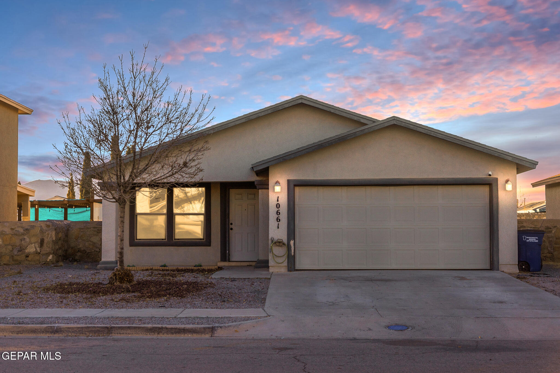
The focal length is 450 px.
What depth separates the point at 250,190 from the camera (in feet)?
45.2

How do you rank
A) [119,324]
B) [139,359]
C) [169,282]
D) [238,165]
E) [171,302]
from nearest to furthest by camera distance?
[139,359] < [119,324] < [171,302] < [169,282] < [238,165]

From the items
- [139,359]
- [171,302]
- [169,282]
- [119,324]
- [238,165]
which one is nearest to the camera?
[139,359]

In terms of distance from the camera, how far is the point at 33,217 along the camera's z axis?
116 feet

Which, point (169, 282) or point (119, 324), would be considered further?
point (169, 282)

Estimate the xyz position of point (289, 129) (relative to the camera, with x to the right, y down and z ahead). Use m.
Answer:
(0.28, -1.68, 13.35)

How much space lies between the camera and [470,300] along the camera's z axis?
27.6 feet

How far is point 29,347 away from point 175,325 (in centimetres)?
190

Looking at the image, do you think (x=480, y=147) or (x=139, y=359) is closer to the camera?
(x=139, y=359)

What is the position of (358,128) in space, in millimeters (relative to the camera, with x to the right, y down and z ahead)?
(2088, -1554, 12070)

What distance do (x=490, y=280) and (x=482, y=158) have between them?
3.06 metres

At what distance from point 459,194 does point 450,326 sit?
17.6 ft

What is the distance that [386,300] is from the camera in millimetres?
8422

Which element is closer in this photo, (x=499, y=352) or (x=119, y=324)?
(x=499, y=352)

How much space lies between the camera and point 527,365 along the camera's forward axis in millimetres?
5117

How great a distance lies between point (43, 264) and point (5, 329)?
833cm

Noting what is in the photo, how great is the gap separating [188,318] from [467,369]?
4.06m

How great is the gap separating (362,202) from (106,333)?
23.0 feet

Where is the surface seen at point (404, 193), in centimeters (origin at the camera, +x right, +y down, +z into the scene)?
(317, 17, 1153)

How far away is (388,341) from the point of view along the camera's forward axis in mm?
6172

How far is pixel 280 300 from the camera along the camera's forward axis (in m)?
8.44

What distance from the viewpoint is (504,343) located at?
607cm

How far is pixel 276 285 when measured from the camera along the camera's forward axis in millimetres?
9852
